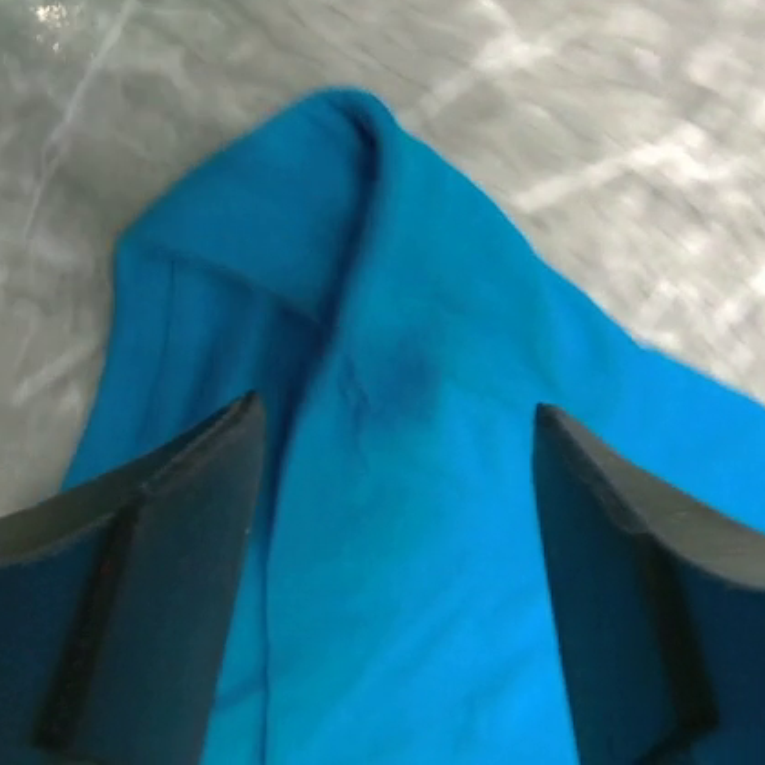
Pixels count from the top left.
Is the teal cloth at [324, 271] beyond where the jaws end up after a 40 mm advance along their pointing direction? Yes.
Estimate how far the teal cloth sits to the left or right of the gripper tips. I need it in millimetres. Number only. Use signs: + is right. -22
